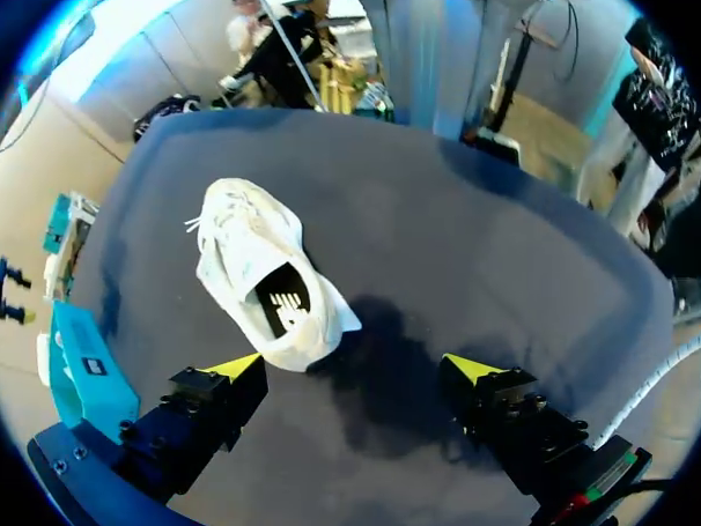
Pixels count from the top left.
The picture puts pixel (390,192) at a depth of 12.4in.
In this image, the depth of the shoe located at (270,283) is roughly 10.1in.
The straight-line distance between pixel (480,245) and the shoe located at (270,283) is 10.0in.
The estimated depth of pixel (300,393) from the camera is 10.1in.
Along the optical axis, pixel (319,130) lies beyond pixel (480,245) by 3.8in.
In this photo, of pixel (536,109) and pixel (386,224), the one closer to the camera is pixel (386,224).
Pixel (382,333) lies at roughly 10.4in from the camera.
